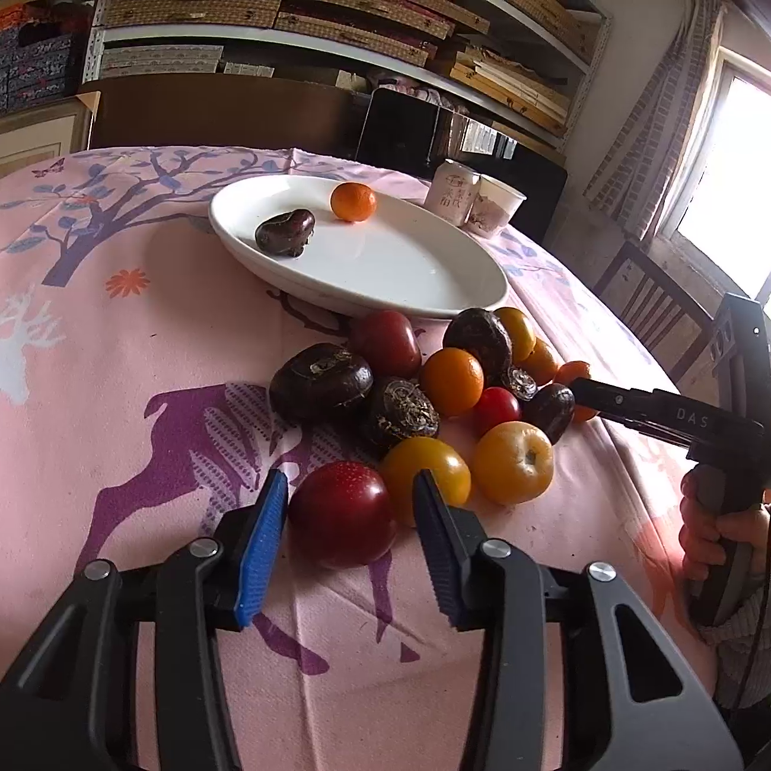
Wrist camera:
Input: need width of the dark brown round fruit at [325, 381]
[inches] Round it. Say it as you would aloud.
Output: two inches
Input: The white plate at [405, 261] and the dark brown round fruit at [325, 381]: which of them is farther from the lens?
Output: the white plate
